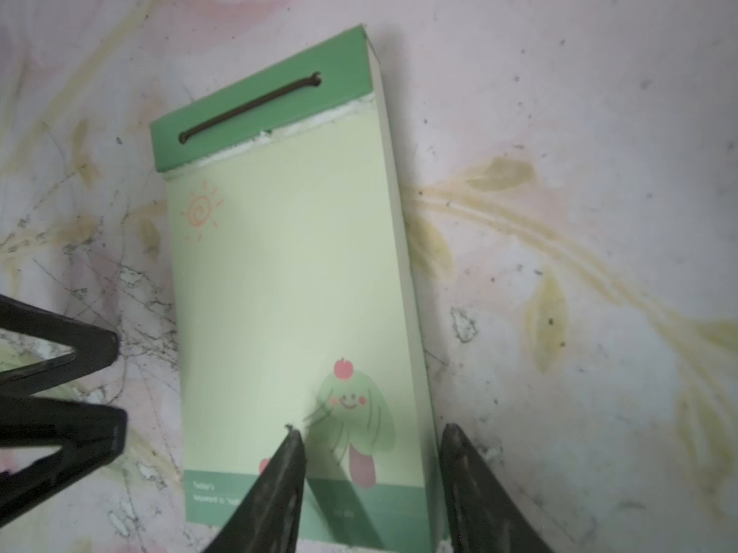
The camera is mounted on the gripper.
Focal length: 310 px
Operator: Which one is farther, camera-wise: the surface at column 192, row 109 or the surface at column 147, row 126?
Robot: That would be the surface at column 147, row 126.
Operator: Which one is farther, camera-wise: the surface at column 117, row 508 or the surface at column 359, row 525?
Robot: That would be the surface at column 117, row 508.
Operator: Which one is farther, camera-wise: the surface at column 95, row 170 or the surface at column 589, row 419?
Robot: That would be the surface at column 95, row 170.
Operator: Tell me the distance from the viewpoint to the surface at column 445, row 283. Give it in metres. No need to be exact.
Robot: Looks like 0.10m.
